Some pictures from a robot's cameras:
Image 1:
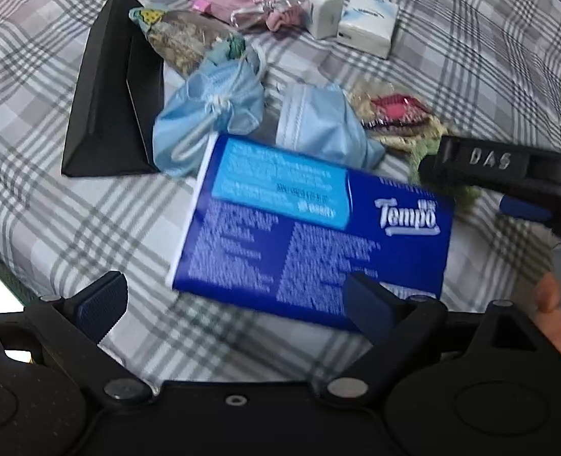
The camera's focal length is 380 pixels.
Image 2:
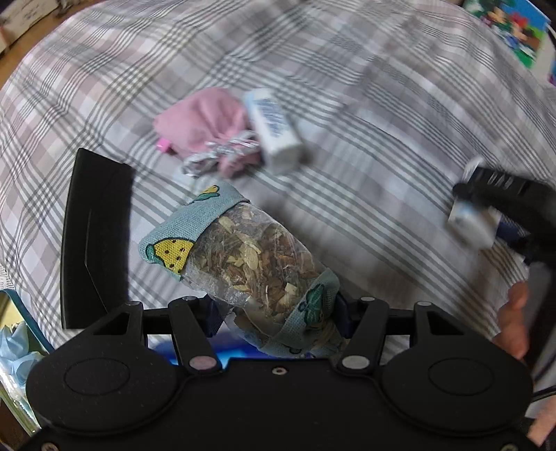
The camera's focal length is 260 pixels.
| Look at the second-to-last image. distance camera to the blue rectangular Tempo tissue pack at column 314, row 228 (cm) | 20.4 |
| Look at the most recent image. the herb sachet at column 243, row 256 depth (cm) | 11.1 |
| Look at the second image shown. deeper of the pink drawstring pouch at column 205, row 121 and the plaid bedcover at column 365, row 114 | plaid bedcover |
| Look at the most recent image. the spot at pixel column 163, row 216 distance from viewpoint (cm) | 22.4 |
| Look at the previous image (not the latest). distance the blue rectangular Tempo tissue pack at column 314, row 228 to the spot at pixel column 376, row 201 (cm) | 4.1 |
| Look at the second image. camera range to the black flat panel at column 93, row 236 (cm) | 18.0 |
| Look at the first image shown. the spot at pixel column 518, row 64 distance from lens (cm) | 41.4 |
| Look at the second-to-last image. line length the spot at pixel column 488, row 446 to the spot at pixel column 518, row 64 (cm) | 53.8 |
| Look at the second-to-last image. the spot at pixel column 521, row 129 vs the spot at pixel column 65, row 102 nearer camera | spot at pixel column 65, row 102 |
